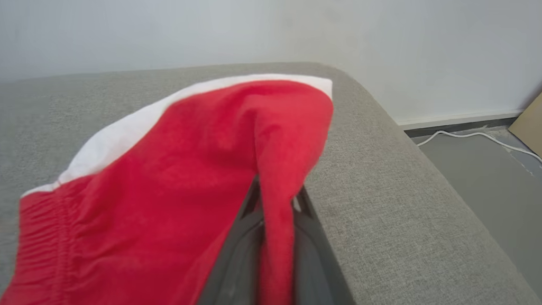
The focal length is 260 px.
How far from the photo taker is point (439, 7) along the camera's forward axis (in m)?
0.50

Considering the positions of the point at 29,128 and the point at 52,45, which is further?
the point at 52,45

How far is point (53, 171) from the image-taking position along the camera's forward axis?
0.16 m

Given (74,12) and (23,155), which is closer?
(23,155)

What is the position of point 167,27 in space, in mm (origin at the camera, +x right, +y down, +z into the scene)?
(-158, -192, 416)

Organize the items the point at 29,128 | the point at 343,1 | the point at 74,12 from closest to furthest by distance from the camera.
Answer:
the point at 29,128, the point at 74,12, the point at 343,1

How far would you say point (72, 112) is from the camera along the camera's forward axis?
203 mm

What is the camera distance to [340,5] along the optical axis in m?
0.45

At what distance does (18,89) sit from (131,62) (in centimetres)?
23.9

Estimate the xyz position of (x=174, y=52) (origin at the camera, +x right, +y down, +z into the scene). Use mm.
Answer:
(-158, -163, 442)

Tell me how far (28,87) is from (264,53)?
1.128 ft

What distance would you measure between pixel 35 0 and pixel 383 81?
2.020ft

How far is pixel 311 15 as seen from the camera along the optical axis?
0.46m

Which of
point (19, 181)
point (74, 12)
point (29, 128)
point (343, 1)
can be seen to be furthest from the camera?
point (343, 1)

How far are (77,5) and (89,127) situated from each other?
0.944ft

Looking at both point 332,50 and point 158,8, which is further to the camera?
point 332,50

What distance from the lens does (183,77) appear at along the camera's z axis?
0.27m

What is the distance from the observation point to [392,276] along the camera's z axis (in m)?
0.15

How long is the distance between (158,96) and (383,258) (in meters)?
0.23

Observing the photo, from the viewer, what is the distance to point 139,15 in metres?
0.40

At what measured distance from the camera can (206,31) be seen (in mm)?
433

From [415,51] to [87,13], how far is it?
60.0 cm

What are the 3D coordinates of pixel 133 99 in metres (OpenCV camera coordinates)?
(-0.117, -0.045, 0.228)
